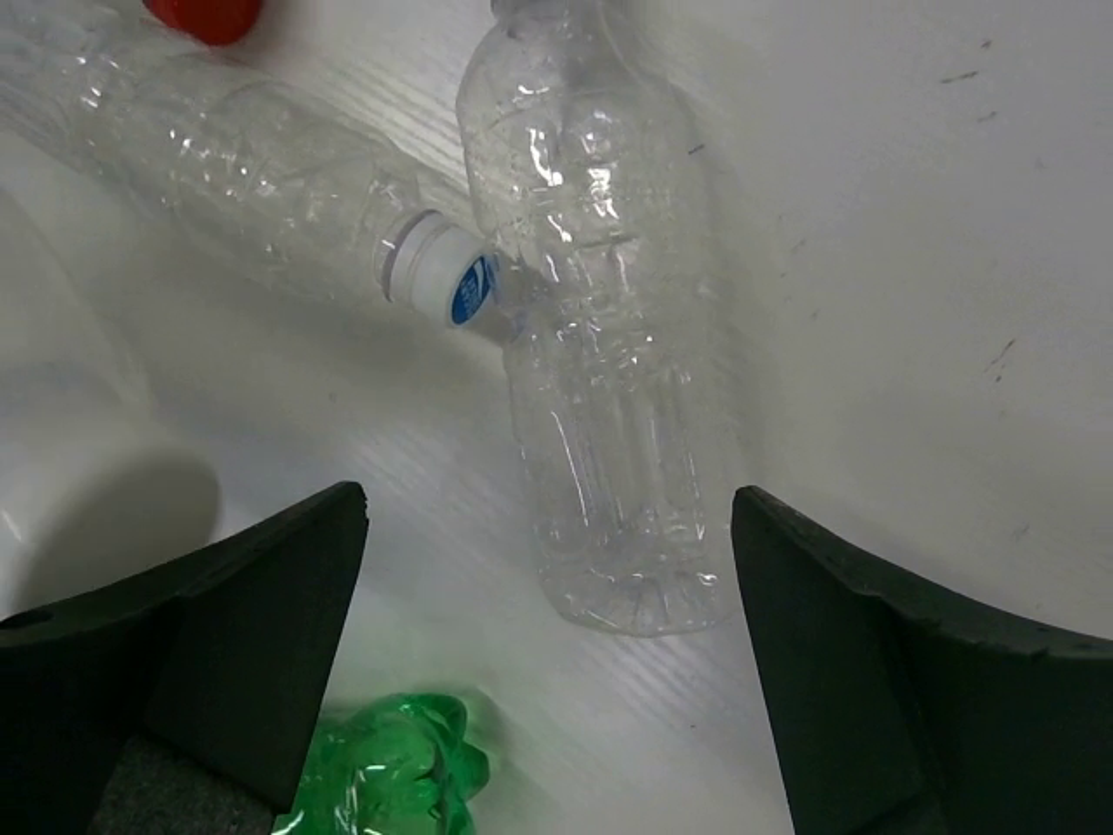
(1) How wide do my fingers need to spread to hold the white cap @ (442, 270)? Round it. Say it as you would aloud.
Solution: three centimetres
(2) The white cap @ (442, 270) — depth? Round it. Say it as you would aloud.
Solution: twenty centimetres
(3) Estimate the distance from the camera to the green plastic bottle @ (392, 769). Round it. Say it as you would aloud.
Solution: twenty-three centimetres
